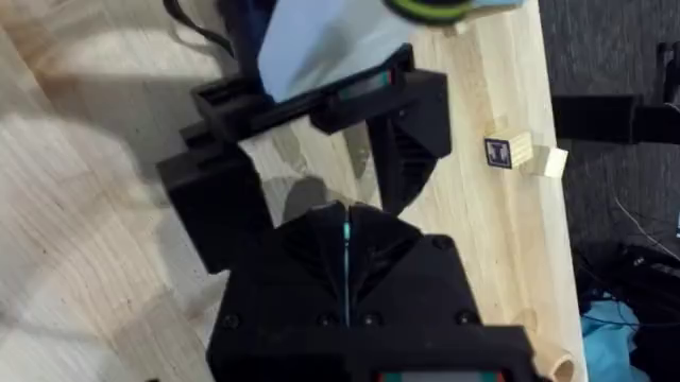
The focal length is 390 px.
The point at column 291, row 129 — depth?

28.1 cm.

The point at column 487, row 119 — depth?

37.4 cm.

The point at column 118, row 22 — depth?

21.9 cm.

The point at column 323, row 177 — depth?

30.0 cm.

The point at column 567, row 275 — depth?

49.6 cm.

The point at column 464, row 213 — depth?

38.3 cm.

